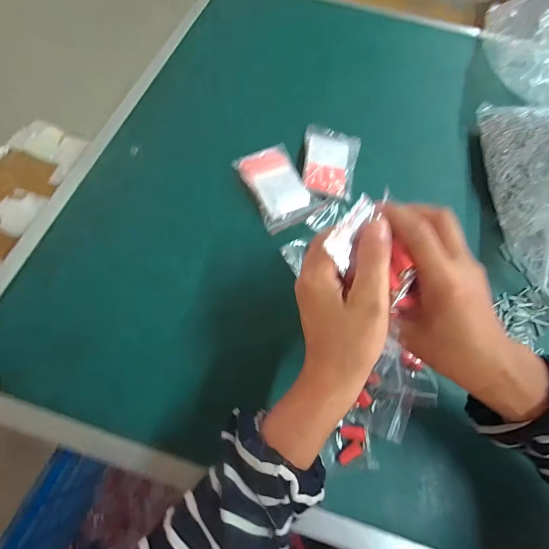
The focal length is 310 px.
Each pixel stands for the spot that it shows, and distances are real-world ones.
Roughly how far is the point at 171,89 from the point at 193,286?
12.53 inches

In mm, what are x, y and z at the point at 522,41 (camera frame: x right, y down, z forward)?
(358, -337, 444)

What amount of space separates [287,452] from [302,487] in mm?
21

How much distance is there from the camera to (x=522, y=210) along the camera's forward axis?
15.16 inches

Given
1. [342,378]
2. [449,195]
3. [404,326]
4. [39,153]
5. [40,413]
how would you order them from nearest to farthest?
[342,378]
[404,326]
[40,413]
[449,195]
[39,153]

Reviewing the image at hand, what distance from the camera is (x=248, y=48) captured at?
0.503 meters

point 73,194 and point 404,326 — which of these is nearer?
point 404,326

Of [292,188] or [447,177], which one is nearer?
[292,188]

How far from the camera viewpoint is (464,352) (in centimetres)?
20.4

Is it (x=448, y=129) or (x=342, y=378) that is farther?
(x=448, y=129)

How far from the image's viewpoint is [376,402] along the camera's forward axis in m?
0.296

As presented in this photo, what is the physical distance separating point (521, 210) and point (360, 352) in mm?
346

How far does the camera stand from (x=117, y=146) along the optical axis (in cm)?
42.1

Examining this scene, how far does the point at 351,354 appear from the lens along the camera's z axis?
0.194 m

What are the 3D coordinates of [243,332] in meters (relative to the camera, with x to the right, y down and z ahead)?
(-0.035, 0.067, 0.357)

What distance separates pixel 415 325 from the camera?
0.215 meters

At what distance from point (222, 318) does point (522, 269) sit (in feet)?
1.202

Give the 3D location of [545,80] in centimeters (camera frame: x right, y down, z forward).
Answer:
(38.0, -27.1, 42.9)

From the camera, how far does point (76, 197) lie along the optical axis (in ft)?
1.265

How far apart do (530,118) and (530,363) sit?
1.138 feet

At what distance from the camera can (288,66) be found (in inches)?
19.53

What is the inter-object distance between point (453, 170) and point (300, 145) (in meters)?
0.219

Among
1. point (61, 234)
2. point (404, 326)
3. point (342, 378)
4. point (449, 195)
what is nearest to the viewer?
point (342, 378)
